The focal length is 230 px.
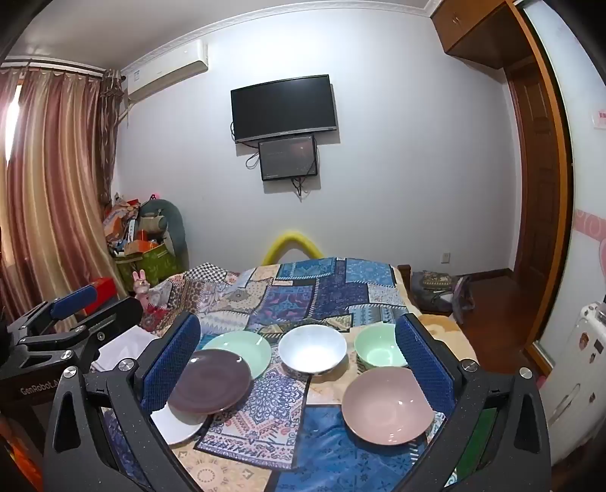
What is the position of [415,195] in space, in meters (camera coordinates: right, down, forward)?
(0.890, -0.418, 1.551)

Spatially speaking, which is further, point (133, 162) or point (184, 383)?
point (133, 162)

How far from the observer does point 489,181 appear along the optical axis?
1.404m

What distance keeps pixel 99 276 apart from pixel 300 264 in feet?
5.246

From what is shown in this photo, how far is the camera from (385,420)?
0.973ft

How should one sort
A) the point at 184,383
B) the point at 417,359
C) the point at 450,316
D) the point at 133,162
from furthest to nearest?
1. the point at 133,162
2. the point at 450,316
3. the point at 184,383
4. the point at 417,359

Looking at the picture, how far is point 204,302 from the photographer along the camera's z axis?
3.523 feet

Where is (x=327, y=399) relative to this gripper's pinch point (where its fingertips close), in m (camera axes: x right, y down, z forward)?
(0.054, 0.227, 0.226)

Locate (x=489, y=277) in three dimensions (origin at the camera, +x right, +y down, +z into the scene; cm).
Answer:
(184.6, 24.5, 165.8)

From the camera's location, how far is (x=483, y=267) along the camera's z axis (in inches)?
64.98

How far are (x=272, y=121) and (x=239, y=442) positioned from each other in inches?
66.72

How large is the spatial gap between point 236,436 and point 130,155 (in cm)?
239.1

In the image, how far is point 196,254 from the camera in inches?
74.91

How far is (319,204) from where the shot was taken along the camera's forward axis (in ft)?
5.467

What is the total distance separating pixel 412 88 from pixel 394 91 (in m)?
0.162

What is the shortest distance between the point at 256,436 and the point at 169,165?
6.618ft

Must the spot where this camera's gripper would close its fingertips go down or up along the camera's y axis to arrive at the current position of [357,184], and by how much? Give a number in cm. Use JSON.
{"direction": "up", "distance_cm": 51.5}

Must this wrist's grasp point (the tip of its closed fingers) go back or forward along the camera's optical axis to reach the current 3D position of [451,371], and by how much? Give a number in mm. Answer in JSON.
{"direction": "back", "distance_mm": 64}

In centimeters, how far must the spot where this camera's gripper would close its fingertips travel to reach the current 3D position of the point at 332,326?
58.7

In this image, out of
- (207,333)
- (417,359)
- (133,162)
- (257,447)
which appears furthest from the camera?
(133,162)

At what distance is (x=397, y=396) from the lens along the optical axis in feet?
1.097

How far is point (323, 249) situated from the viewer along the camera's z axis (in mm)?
1767

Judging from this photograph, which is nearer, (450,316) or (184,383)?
(184,383)

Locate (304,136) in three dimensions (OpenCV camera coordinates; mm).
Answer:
(58, -792, 1470)

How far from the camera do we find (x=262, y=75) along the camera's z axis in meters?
1.401

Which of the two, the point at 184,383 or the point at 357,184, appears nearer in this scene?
the point at 184,383

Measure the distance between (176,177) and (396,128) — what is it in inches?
70.35
